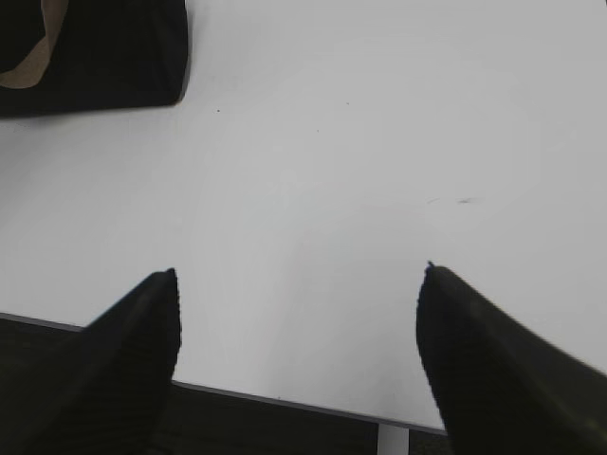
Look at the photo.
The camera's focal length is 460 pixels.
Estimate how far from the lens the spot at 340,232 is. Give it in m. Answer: 0.370 m
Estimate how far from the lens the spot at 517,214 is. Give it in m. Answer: 0.381 m
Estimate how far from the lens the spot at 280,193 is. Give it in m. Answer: 0.388 m
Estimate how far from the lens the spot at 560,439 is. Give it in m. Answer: 0.061 m
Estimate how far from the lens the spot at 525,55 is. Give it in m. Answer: 0.481 m
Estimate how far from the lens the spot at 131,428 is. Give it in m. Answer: 0.089 m
